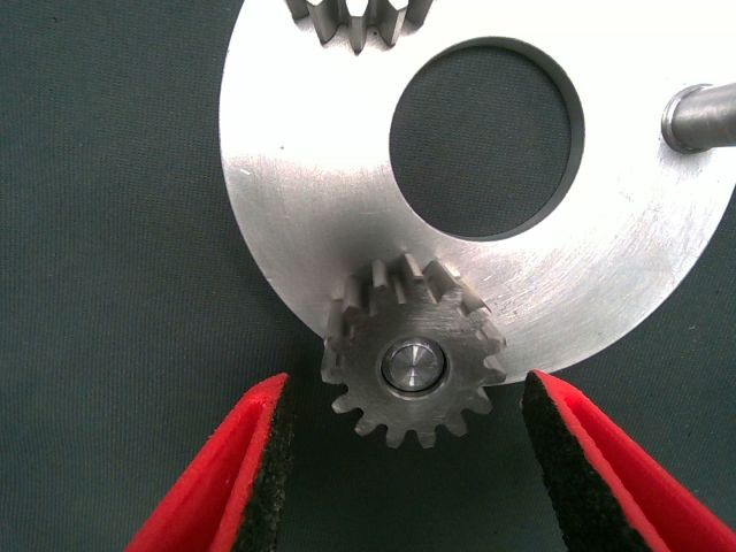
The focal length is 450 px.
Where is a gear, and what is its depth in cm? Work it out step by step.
Location: (415, 363)
Edges: (355, 408), (472, 291)
Span in the image = sqrt((472 - 355)^2 + (408 - 291)^2) = 165 px
Real span: about 3.8 cm
Distance = focal length * real span / span in the image = 450 * 3.8 / 165 = 10.4 cm
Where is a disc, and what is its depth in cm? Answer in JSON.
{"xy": [311, 174], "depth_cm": 11.3}
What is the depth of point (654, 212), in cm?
11.7
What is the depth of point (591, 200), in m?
0.117
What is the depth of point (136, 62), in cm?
11.2
